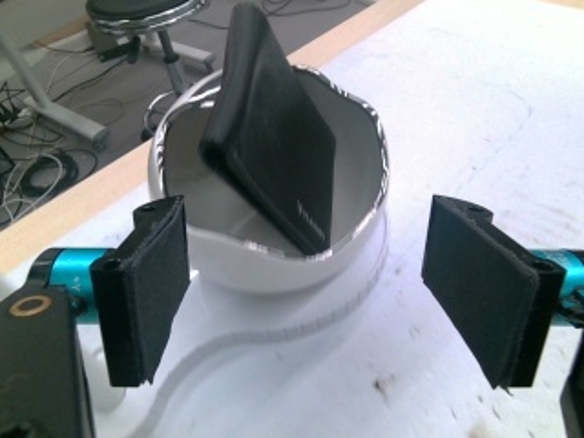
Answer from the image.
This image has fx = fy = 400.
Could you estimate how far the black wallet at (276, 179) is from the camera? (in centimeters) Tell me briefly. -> The black wallet at (276, 179) sits 18.5 centimeters from the camera.
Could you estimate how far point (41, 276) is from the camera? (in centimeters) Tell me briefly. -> Point (41, 276) sits 7.8 centimeters from the camera.
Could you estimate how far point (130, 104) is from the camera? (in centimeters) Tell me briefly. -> Point (130, 104) sits 153.8 centimeters from the camera.
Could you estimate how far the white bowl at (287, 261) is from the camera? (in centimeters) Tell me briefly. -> The white bowl at (287, 261) sits 18.5 centimeters from the camera.
